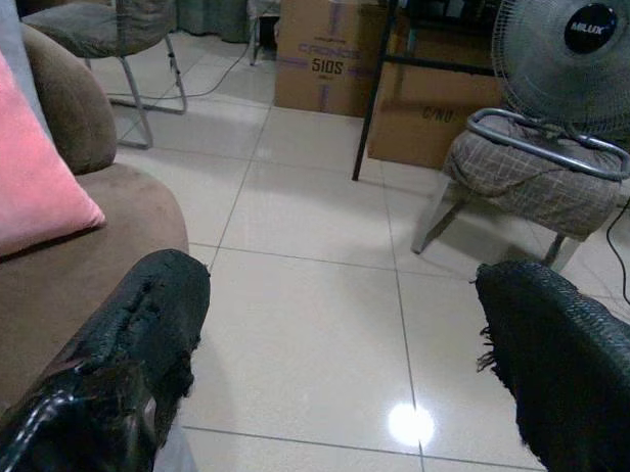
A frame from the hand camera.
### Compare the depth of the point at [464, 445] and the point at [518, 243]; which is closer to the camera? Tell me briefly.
The point at [464, 445].

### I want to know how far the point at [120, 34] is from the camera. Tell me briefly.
Somewhere near 1371 millimeters.

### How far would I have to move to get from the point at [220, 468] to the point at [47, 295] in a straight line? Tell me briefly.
roughly 463 millimeters

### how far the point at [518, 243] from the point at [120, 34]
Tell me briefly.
My estimate is 1511 millimeters.

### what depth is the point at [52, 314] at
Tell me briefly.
544 millimeters or so.

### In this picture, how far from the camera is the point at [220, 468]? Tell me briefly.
The depth is 785 millimeters.

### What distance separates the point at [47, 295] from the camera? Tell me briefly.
562 millimeters from the camera.

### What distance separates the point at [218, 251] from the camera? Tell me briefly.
It's roughly 1220 millimeters from the lens.

